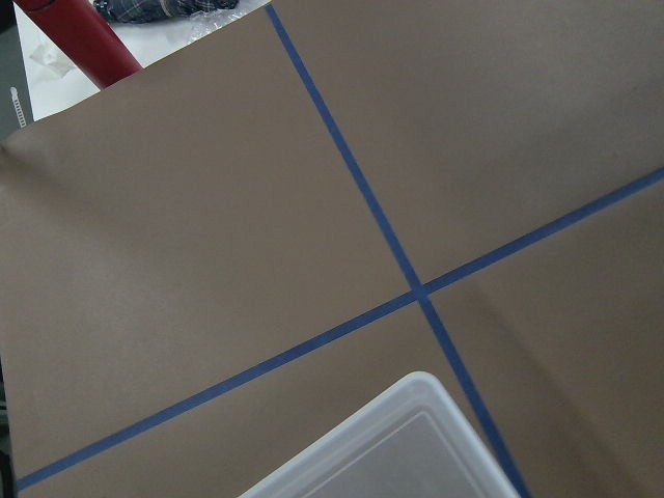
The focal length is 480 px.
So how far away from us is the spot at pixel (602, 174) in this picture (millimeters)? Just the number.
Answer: 422
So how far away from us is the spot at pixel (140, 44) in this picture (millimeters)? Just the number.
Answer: 775
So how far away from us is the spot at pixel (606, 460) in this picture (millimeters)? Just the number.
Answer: 348
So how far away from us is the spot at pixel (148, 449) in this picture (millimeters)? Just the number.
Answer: 419
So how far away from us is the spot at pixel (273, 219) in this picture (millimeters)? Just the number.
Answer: 474
